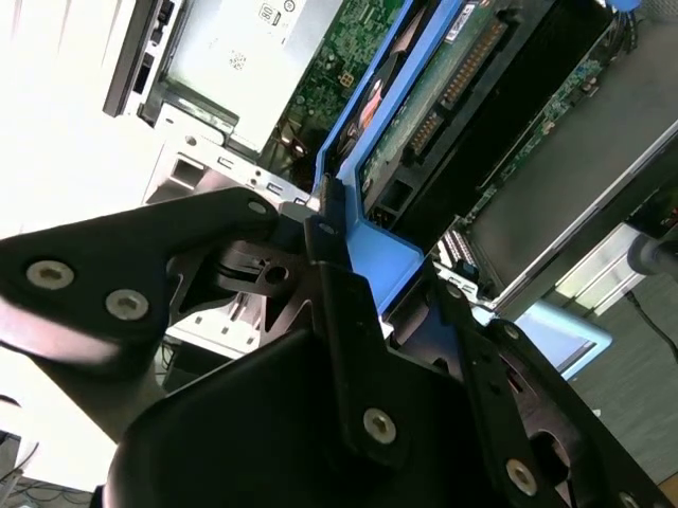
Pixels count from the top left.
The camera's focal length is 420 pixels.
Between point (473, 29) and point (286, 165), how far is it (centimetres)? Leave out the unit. 25.3
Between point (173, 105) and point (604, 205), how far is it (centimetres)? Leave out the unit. 31.6
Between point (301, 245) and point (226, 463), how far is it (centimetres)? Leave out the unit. 6.4
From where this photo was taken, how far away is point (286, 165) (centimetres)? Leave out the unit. 35.6
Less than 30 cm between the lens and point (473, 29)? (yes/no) Yes
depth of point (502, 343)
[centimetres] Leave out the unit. 11.4
